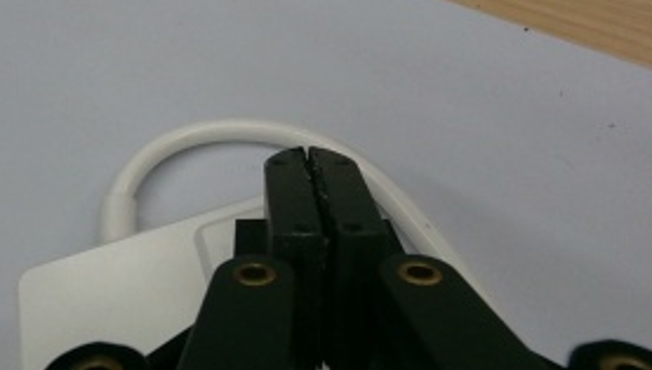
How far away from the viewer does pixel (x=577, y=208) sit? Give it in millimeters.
156

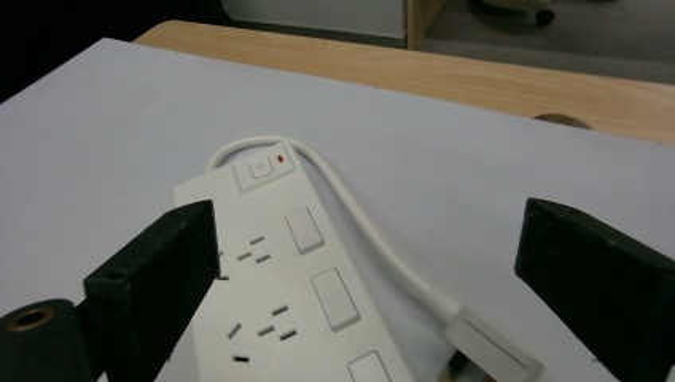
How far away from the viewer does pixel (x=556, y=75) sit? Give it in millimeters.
312

